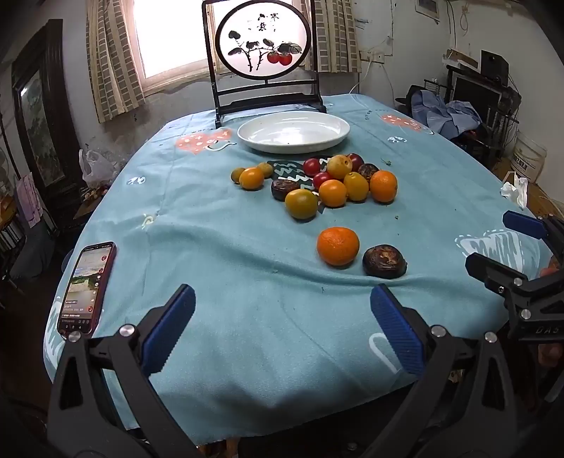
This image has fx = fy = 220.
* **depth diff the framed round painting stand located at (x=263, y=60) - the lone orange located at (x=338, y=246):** 0.342 m.
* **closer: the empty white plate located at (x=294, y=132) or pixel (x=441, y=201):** Pixel (x=441, y=201).
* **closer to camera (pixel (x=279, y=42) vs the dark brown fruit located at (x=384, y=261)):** The dark brown fruit located at (x=384, y=261).
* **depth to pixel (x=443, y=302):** 0.158 m.
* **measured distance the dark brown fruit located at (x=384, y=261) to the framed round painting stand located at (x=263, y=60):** 0.683 m.
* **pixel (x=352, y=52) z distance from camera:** 0.898 m.
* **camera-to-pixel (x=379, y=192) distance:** 0.276 m.
